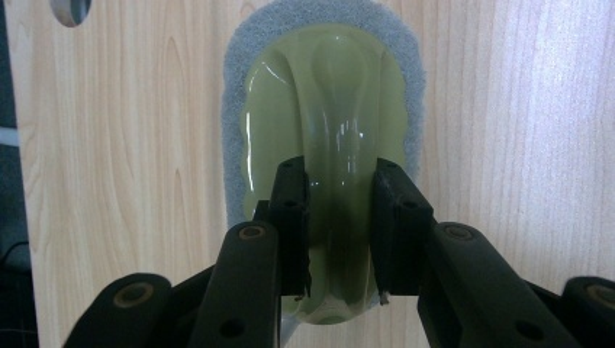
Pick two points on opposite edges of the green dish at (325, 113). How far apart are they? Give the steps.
Actual size ≈ 10.0 cm
Edge pixels: (324, 25), (324, 324)
Apparent size = 324 - 25 = 299 px
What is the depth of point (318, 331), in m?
0.22
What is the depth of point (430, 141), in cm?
18.1
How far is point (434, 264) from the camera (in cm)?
6.9
